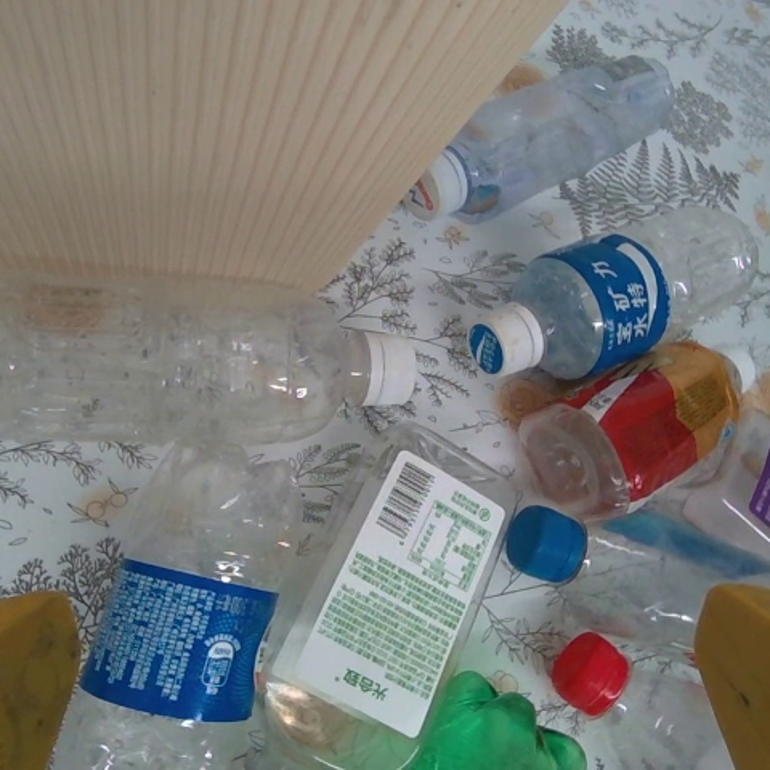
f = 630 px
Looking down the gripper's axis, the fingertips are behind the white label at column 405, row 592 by 0.11 m.
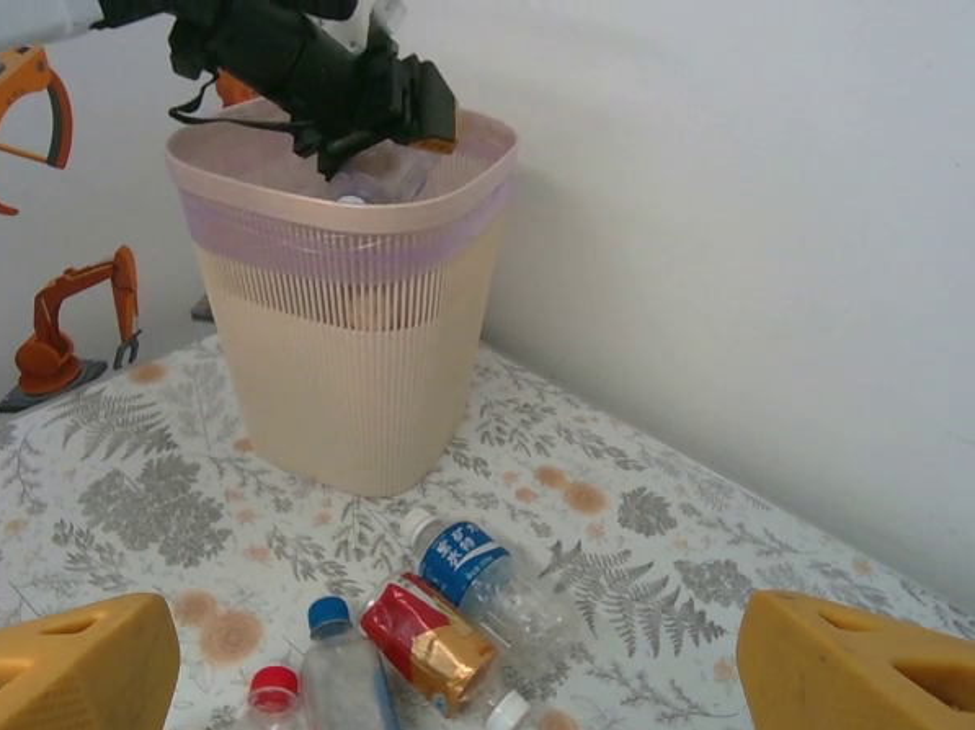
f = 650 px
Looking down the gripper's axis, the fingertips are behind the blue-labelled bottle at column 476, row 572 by 0.31 m.
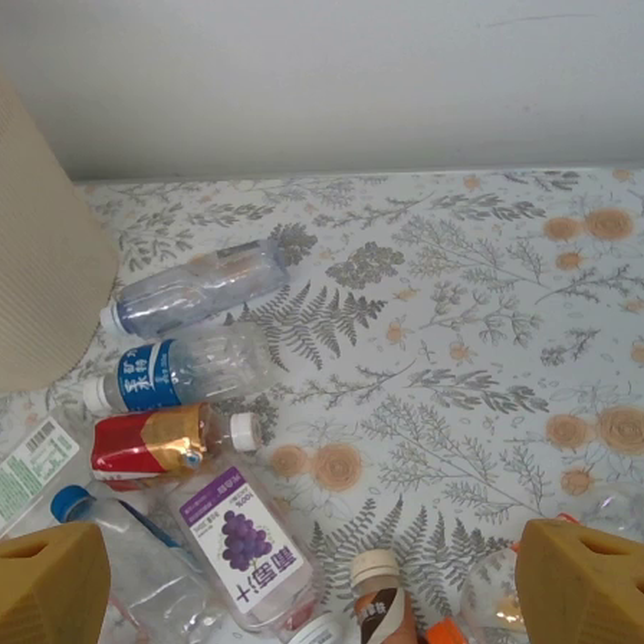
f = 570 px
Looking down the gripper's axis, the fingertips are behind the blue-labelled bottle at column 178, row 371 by 0.34 m.
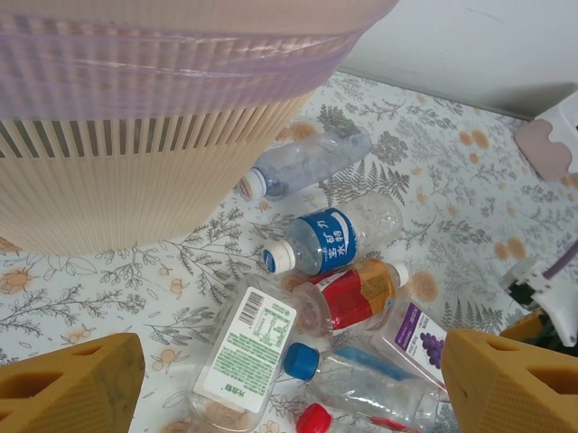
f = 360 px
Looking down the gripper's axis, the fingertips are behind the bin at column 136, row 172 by 0.10 m.
